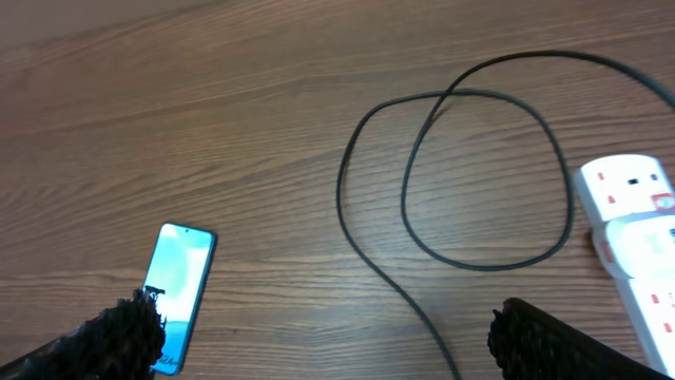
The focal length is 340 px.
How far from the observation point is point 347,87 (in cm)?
41.4

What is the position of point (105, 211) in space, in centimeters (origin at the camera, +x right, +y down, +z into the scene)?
(-29.9, 3.0, 44.4)

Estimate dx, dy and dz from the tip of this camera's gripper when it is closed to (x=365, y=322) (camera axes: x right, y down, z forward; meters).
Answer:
(0.031, 0.100, 0.249)

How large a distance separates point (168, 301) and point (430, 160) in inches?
13.06

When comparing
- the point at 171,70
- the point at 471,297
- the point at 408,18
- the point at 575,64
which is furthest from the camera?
the point at 171,70

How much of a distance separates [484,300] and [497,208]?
9.1cm

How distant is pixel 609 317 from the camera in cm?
30.1

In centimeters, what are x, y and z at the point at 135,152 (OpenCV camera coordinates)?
(-26.8, -4.8, 45.8)

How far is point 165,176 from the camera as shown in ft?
1.438

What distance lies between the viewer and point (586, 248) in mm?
318

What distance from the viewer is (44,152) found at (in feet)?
1.619

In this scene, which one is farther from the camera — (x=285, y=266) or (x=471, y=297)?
(x=285, y=266)

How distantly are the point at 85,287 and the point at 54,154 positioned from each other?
0.207 metres

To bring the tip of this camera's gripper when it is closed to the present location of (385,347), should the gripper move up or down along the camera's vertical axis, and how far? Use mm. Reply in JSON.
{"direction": "down", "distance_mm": 121}

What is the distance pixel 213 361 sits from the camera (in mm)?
366

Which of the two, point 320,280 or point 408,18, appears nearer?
point 320,280

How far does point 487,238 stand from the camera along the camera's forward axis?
339 mm

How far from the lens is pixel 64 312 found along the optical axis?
42.0cm

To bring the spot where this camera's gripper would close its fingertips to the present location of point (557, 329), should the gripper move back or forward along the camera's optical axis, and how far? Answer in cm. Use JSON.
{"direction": "back", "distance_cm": 2.1}

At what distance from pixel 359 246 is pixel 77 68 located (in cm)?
51.5

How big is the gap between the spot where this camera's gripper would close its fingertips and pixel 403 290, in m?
0.265

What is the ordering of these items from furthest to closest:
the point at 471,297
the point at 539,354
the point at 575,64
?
the point at 575,64 > the point at 471,297 > the point at 539,354

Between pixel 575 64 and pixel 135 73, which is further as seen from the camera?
pixel 135 73

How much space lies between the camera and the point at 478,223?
34.4 centimetres

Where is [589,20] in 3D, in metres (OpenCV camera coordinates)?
(0.278, -0.183, 0.371)

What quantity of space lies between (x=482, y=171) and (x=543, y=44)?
162mm

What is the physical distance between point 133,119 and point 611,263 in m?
0.564
